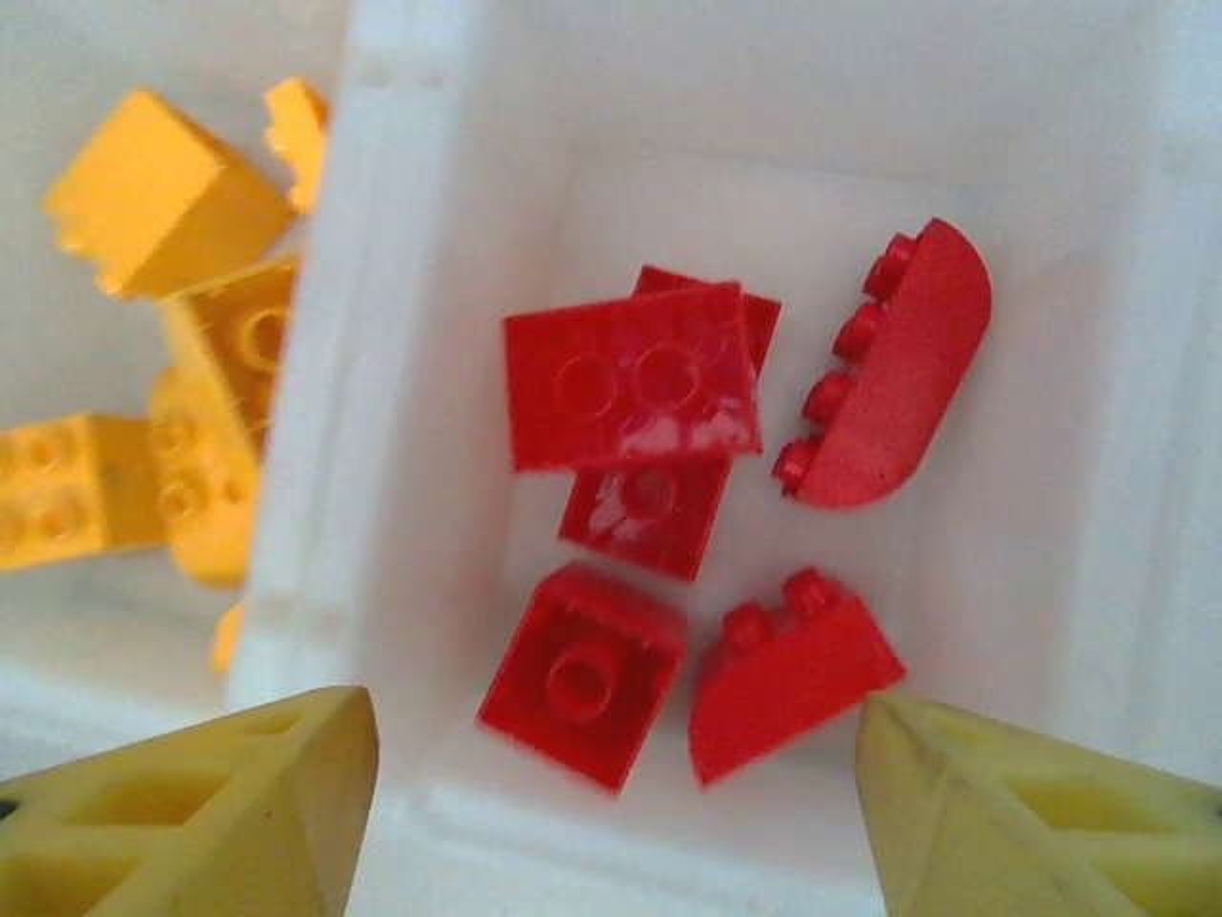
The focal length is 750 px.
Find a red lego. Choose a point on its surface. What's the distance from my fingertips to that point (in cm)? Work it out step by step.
Where the fingertips would meet: pixel (618, 726), depth ≈ 9.4 cm
Red lego: pixel (592, 660), depth ≈ 14.3 cm
Ahead = object depth - fingertip depth = 14.3 - 9.4 = 4.9 cm
Right of the fingertips ≈ -0.4 cm
Down from the fingertips ≈ 0.5 cm
Total distance = √(ahead² + right² + down²) = √(4.9² + (-0.4)² + 0.5²) = 4.9 cm
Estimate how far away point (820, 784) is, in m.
0.169
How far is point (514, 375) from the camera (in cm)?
13.8
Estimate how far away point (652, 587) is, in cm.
18.2
